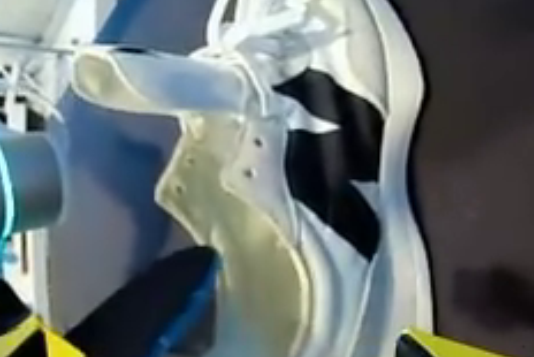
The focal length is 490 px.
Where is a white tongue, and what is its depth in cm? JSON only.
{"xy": [153, 84], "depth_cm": 19.8}
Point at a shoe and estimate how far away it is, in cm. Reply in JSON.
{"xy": [298, 107], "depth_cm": 23.7}
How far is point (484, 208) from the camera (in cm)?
21.5
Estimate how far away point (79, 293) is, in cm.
81.4
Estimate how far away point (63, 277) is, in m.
0.919
